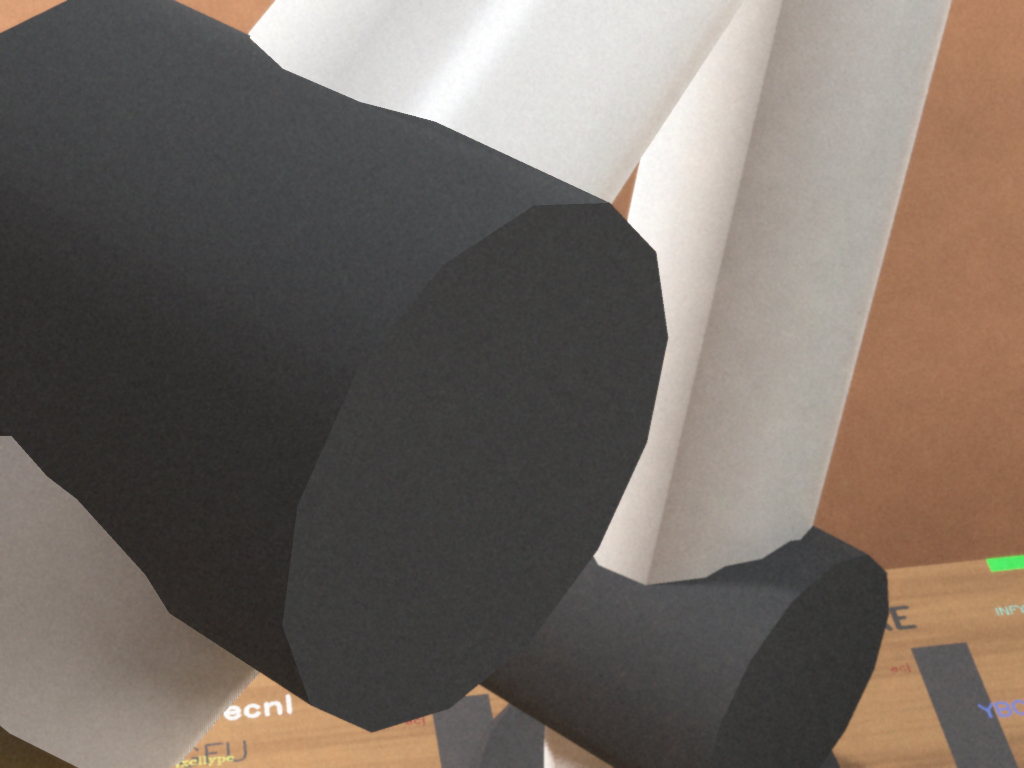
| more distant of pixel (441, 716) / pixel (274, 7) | pixel (441, 716) |
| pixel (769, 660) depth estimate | 704 millimeters |
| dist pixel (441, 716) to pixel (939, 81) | 448 millimeters |
